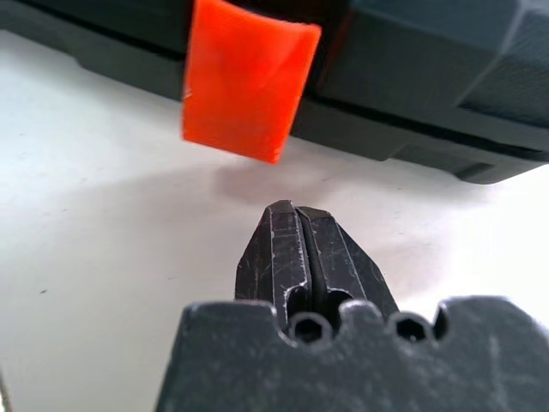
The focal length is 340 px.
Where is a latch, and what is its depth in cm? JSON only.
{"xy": [247, 80], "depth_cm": 7.8}
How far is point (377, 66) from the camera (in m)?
0.086
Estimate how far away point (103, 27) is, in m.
0.094
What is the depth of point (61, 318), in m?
0.099
